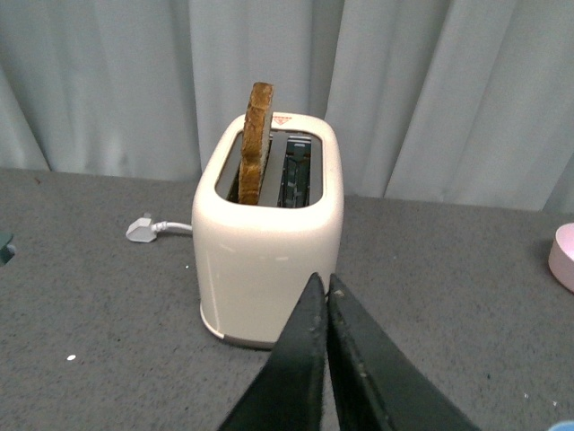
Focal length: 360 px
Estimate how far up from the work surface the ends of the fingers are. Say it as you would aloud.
twenty-five centimetres
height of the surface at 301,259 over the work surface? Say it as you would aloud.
thirteen centimetres
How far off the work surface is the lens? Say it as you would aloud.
thirty-two centimetres
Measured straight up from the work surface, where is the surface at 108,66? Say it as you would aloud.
eighteen centimetres
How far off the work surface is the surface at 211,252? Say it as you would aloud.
twelve centimetres
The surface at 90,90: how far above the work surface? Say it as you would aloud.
fourteen centimetres
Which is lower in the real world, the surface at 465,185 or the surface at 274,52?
the surface at 465,185
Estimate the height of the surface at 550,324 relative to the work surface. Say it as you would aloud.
zero centimetres
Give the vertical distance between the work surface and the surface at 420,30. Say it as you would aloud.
twenty-five centimetres
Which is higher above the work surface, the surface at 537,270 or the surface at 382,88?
the surface at 382,88
